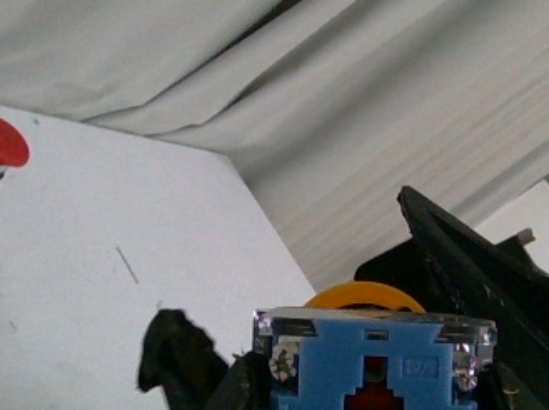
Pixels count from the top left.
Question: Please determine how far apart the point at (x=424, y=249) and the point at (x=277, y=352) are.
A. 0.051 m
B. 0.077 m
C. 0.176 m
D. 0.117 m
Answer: B

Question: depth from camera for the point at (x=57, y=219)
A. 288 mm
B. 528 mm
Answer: B

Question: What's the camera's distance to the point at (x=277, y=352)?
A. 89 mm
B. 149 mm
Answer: A

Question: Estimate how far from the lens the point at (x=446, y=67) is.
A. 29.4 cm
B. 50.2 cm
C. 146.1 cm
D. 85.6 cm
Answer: D

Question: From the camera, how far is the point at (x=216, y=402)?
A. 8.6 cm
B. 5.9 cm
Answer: A

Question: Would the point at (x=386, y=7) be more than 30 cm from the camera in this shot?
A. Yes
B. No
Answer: A

